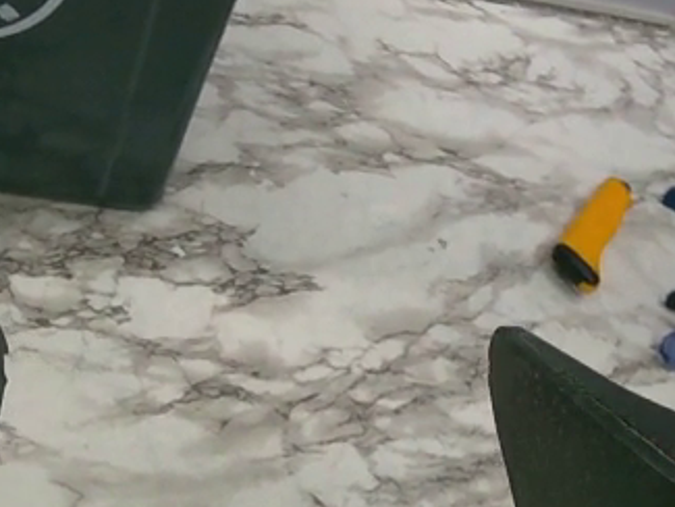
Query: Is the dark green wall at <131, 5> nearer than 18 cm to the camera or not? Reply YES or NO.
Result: NO.
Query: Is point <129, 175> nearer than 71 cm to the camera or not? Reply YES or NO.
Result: YES.
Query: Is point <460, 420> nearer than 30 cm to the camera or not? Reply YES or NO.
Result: NO.
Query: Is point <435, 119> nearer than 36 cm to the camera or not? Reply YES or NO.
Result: NO.
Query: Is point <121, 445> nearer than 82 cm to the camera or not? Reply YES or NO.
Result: YES.
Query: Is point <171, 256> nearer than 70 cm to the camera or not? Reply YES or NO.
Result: YES.
